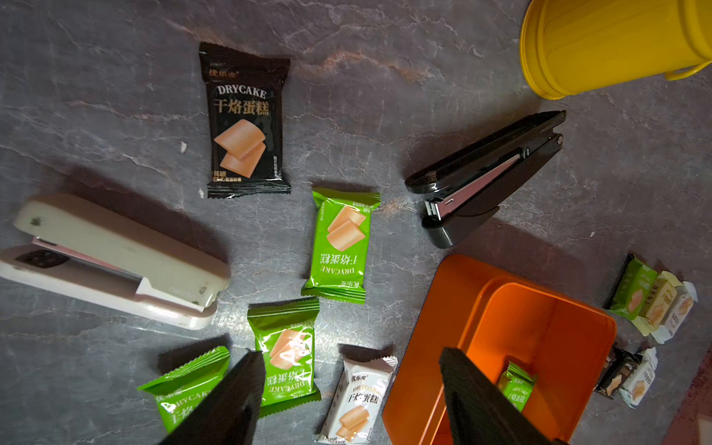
the white packet @ column 364, row 381 depth along approach from fingertips	2.9 inches
the green packet @ column 342, row 234 L-R distance from jaws	left by 0.3 inches
the black packet @ column 243, row 78 separation from fingertips	6.3 inches
the white stapler @ column 95, row 257 left-right relation to gripper	left
end effector line-up move for the white packet @ column 364, row 381	right by 0.4 inches; down by 5.0 inches
